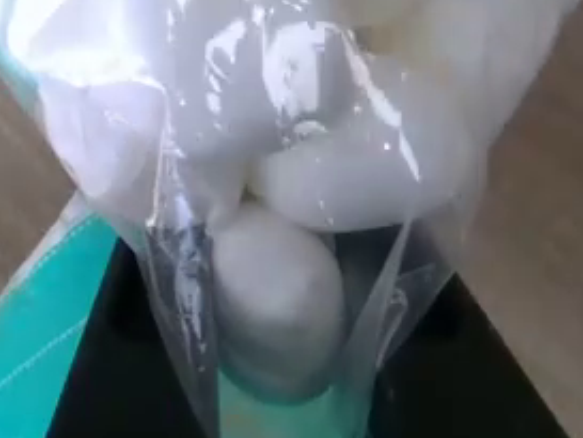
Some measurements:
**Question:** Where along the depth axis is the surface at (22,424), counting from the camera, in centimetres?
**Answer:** 10.1 cm

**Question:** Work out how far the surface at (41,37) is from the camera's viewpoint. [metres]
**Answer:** 0.075 m

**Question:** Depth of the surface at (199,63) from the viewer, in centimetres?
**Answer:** 7.0 cm

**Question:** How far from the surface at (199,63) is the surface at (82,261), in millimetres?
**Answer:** 56 mm

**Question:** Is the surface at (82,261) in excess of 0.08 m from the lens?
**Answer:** yes

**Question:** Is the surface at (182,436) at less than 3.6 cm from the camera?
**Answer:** no

